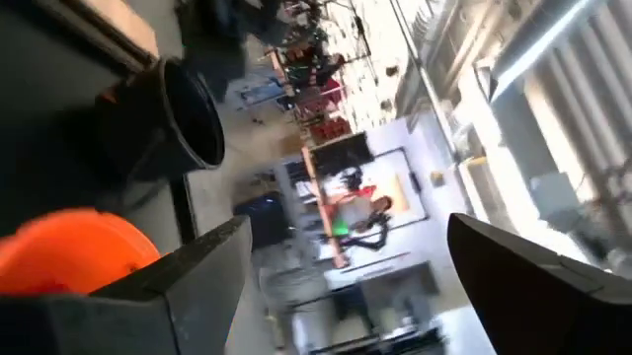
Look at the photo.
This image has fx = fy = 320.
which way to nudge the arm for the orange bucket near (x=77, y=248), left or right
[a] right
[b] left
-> b
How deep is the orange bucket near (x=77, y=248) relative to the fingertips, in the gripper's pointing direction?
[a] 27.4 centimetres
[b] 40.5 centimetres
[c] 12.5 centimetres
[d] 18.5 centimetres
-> c
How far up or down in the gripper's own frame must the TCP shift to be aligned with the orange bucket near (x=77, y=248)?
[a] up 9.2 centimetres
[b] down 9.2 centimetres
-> b
